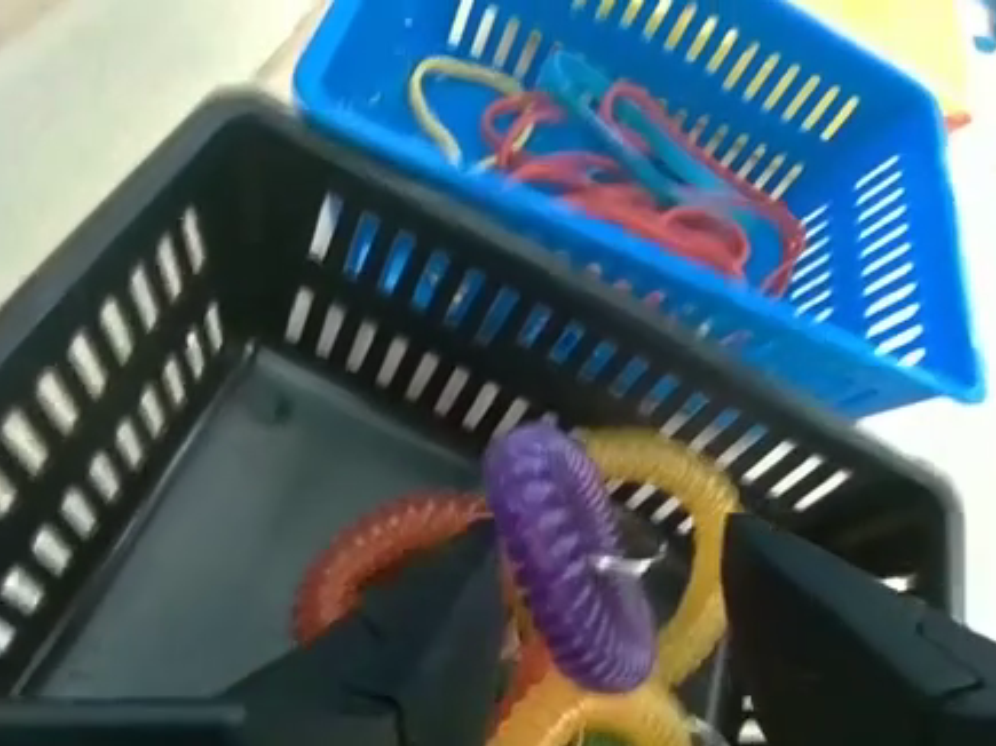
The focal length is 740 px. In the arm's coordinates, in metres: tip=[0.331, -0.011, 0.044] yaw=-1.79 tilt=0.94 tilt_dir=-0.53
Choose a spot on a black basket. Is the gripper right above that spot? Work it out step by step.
Black basket: pixel (92, 458)
Where the gripper would land: (607, 559)
Gap right in the picture ≈ -0.077 m
Gap up in the picture ≈ 0.016 m
Picture right, in the arm's axes = (cos(yaw), sin(yaw)) = (cos(-1.79), sin(-1.79)) = (-0.217, -0.976)
Picture up, in the arm's axes = (-sin(yaw), cos(yaw)) = (0.976, -0.217)
Move = gap right · picture right + gap up · picture up = -0.077 · (-0.217, -0.976) + 0.016 · (0.976, -0.217) = (0.032, 0.072) m
Goal = tip + move = (0.331, -0.011) + (0.032, 0.072) = (0.363, 0.061) m
Distance to move = √(0.032² + 0.072²) = 0.079 m
Lined up (within 0.02 m)? 0.079 ≥ 0.02, so no
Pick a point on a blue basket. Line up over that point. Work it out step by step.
Blue basket: pixel (894, 298)
Where the gripper would land: (607, 559)
Gap right in the picture ≈ 0.089 m
Gap up in the picture ≈ 0.084 m
Picture right, in the arm's axes = (cos(yaw), sin(yaw)) = (cos(-1.79), sin(-1.79)) = (-0.217, -0.976)
Picture up, in the arm's axes = (-sin(yaw), cos(yaw)) = (0.976, -0.217)
Move = gap right · picture right + gap up · picture up = 0.089 · (-0.217, -0.976) + 0.084 · (0.976, -0.217) = (0.063, -0.105) m
Goal = tip + move = (0.331, -0.011) + (0.063, -0.105) = (0.394, -0.116) m
Distance to move = √(0.063² + (-0.105)²) = 0.122 m
Already lined up (within 0.02 m)? 0.122 ≥ 0.02, so no
